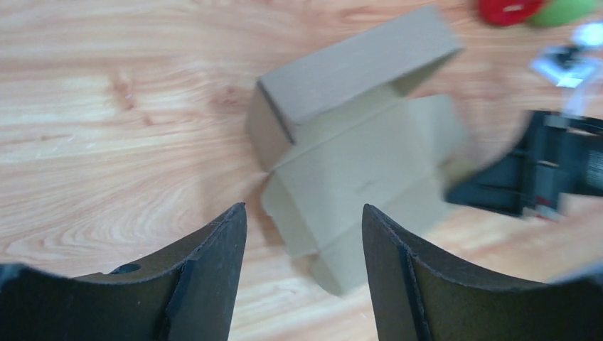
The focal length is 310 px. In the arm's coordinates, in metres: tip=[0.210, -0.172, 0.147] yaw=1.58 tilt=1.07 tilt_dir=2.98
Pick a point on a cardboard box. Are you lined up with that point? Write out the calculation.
Cardboard box: at (357, 145)
Going straight down, the gripper lands at: (258, 214)
Offset right in the image ~ 0.103 m
Offset up in the image ~ 0.075 m
Image right, in the arm's axes = (cos(yaw), sin(yaw)) = (cos(1.58), sin(1.58)) = (-0.009, 1.000)
Image up, in the arm's axes = (-sin(yaw), cos(yaw)) = (-1.000, -0.009)
Move = offset right * image right + offset up * image up = 0.103 * (-0.009, 1.000) + 0.075 * (-1.000, -0.009) = (-0.076, 0.102) m
Target = tip + move = (0.210, -0.172) + (-0.076, 0.102) = (0.134, -0.070) m
Distance to move = sqrt((-0.076)**2 + 0.102**2) = 0.127 m
Lined up (within 0.02 m)? 0.127 >= 0.02, so no
